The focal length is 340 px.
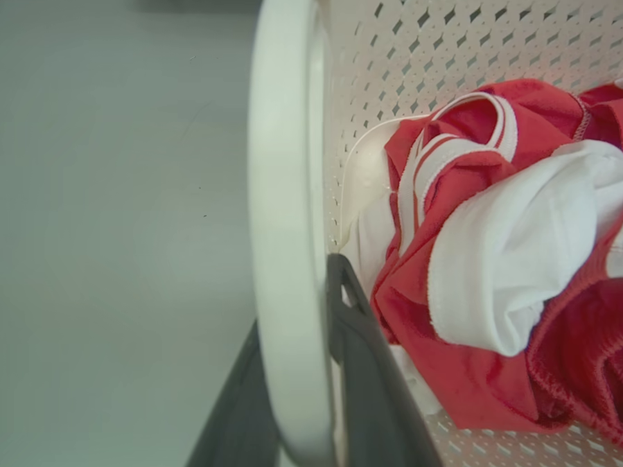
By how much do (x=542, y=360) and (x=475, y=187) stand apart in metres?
0.083

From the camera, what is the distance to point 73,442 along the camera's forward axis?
200 millimetres

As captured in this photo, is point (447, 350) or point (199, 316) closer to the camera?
point (447, 350)

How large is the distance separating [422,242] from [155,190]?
0.176 meters

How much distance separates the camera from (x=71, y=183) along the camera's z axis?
0.226m

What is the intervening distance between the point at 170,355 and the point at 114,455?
7.2cm

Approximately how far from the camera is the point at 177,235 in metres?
0.221

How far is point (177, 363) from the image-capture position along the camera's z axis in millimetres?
210

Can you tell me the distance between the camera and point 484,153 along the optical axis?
0.468ft

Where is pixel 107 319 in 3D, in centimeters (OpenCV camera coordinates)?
(-13.1, 5.5, 21.2)

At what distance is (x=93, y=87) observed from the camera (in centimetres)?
23.6

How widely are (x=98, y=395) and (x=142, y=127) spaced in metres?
0.178

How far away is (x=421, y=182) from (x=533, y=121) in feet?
0.220

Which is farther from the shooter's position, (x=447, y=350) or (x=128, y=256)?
(x=128, y=256)

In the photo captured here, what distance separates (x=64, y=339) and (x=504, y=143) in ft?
0.901

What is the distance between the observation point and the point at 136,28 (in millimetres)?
242

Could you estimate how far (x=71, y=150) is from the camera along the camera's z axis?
0.752ft

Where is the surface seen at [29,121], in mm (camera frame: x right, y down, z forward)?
(-195, -78, 231)

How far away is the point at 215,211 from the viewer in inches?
8.81

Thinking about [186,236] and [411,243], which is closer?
[411,243]

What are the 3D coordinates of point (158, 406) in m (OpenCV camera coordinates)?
(-0.097, 0.110, 0.206)
